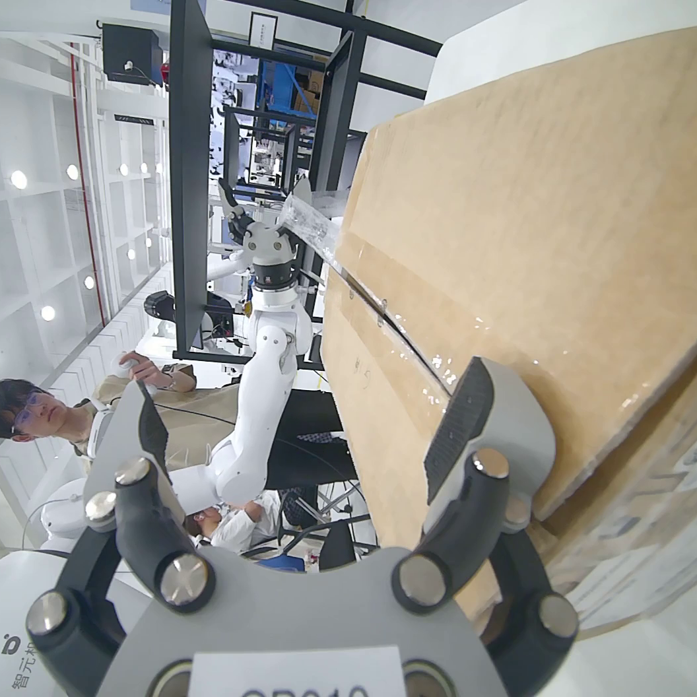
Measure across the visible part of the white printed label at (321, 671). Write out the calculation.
Actual size: about 3.2 cm
Edge pixels: (192, 671), (402, 671)
Apparent size = 402 - 192 = 210 px
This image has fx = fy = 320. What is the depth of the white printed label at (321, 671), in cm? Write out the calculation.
Distance from the camera = focal length * actual size / apparent size = 320 * 3.2 / 210 = 4.9 cm
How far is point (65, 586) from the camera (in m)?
0.063
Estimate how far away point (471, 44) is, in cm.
39.2
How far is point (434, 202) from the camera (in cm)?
15.2
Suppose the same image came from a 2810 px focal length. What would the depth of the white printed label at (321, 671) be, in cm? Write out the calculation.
Distance from the camera = focal length * actual size / apparent size = 2810 * 3.2 / 210 = 42.8 cm
